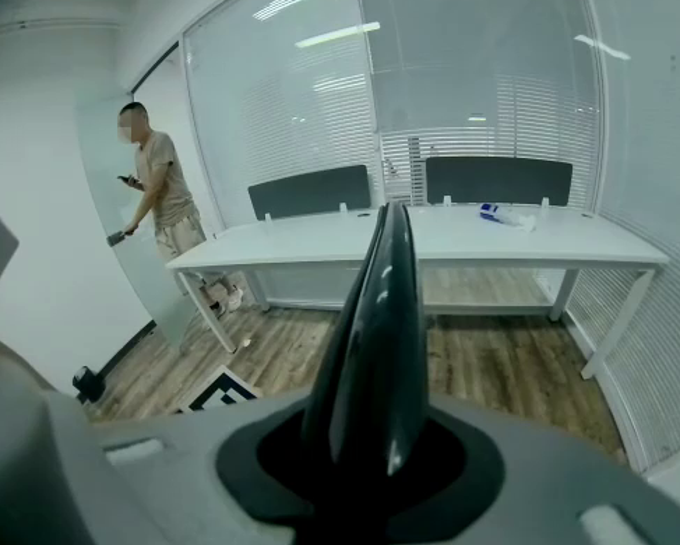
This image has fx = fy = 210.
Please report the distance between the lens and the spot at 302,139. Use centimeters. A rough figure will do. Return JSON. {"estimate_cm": 107}
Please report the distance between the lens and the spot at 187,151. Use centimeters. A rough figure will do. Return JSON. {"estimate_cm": 135}
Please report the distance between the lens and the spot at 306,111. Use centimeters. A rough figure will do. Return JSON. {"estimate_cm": 98}
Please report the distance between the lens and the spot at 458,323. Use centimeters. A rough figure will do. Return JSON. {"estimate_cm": 121}
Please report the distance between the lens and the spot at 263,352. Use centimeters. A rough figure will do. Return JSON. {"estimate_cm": 137}
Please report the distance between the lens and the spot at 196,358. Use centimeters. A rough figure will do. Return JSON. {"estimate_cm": 142}
